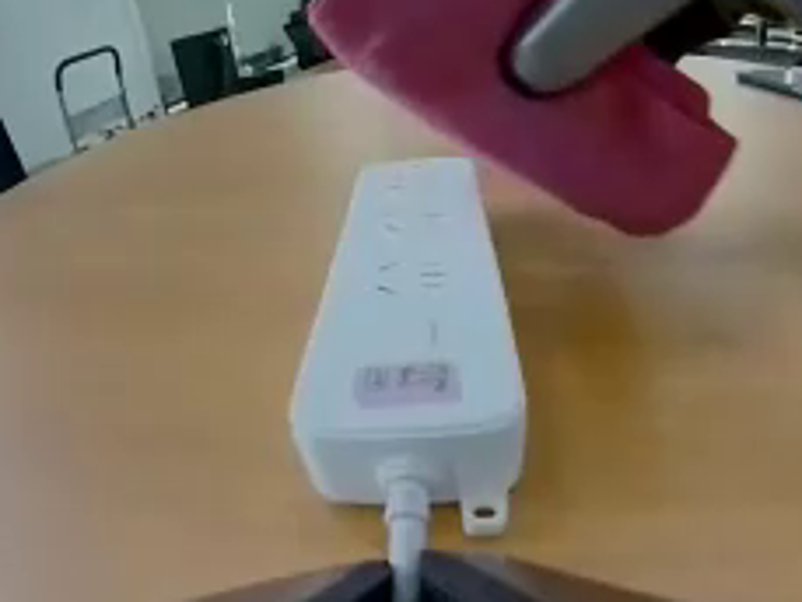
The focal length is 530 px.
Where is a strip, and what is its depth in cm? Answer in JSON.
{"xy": [411, 330], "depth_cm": 13.8}
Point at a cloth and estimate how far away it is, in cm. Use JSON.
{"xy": [492, 47], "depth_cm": 15.4}
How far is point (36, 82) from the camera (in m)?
3.169
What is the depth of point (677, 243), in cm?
22.3
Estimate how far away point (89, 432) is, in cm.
16.2
